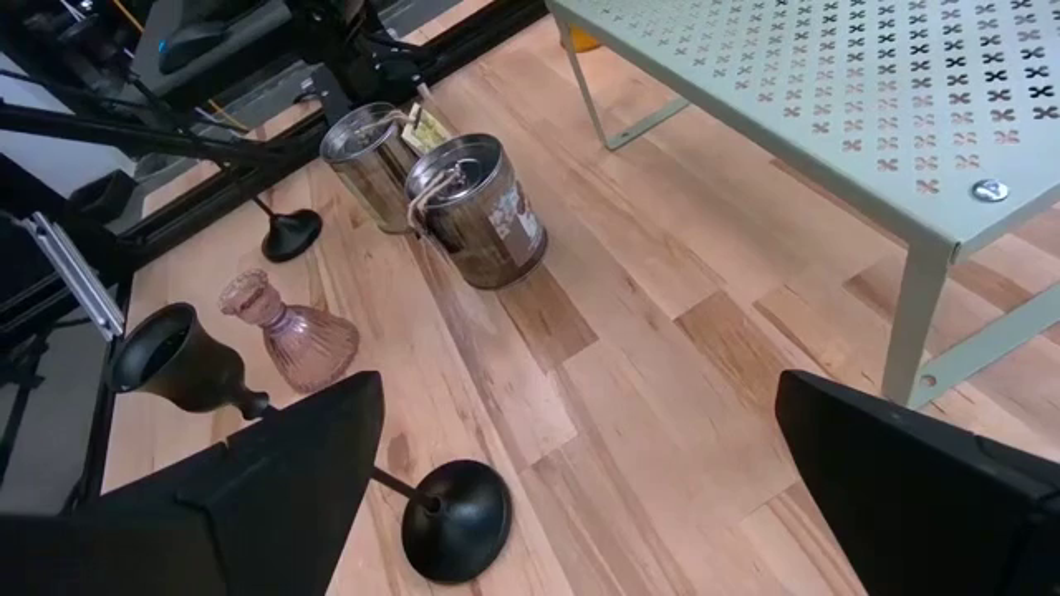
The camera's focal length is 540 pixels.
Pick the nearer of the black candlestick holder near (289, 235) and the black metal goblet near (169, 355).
the black metal goblet

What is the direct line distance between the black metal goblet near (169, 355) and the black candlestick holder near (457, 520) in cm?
17.7 cm

